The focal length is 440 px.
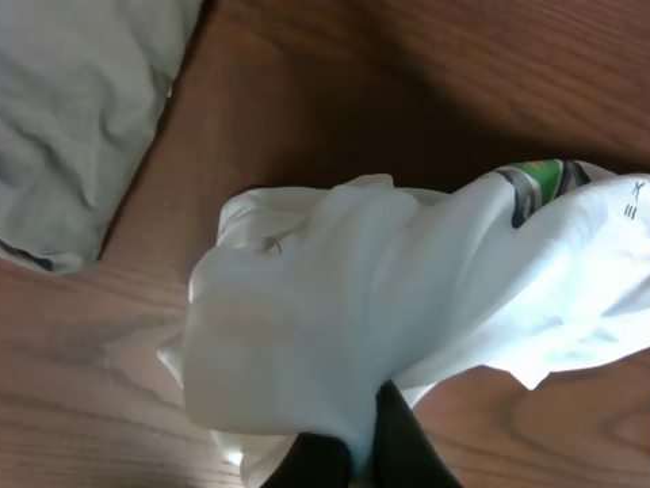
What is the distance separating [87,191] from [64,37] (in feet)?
0.261

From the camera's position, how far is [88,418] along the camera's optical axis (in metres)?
0.295

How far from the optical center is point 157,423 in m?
0.300

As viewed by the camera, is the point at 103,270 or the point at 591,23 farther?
the point at 591,23

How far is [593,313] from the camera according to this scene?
0.288 metres

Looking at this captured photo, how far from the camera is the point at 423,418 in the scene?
32.1cm

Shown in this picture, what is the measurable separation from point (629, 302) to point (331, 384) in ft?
0.956

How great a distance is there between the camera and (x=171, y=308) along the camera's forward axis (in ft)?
0.978

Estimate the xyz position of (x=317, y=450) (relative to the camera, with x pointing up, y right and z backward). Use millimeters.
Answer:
(-29, -1, -63)

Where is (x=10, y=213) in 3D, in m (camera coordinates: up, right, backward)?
(0.015, -0.155, -0.230)

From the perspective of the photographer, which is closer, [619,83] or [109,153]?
[109,153]

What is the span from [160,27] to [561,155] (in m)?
0.287

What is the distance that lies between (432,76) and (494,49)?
5.4 cm

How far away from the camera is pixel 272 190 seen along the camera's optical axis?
0.963ft

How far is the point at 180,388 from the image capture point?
0.988 ft

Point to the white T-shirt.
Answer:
[373,298]

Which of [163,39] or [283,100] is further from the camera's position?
[283,100]

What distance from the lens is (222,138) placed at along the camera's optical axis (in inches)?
11.68
